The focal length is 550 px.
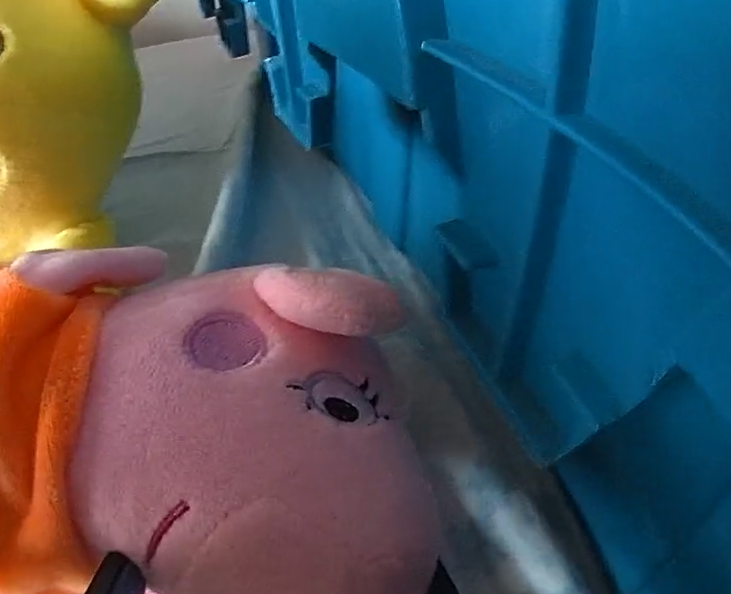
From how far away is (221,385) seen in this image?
10.6 cm

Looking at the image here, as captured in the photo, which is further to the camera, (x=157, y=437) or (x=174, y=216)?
(x=174, y=216)

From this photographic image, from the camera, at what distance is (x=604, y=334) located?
0.071 m

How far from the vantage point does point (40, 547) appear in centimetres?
9.0

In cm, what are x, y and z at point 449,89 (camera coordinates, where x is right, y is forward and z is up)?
(1.5, 9.0, 3.6)

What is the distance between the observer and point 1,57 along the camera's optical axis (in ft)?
0.522

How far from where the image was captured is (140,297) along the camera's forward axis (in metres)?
0.125

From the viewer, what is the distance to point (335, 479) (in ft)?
0.316

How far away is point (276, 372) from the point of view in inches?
4.32

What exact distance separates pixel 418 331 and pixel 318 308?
0.100m

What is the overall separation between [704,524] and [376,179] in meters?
0.198

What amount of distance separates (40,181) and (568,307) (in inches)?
7.54

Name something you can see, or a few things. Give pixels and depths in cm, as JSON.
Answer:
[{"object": "pig plush", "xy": [106, 432], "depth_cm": 9.8}, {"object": "crate wall", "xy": [687, 164], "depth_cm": 5.0}]

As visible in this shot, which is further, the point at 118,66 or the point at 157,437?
the point at 118,66

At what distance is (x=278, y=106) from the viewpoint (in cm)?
18.8

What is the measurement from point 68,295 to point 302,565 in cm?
8.3

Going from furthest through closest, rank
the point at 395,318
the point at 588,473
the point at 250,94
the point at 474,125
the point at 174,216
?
the point at 250,94 > the point at 174,216 > the point at 588,473 > the point at 395,318 > the point at 474,125

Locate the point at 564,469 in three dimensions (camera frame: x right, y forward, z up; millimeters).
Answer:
(62, 156, -49)
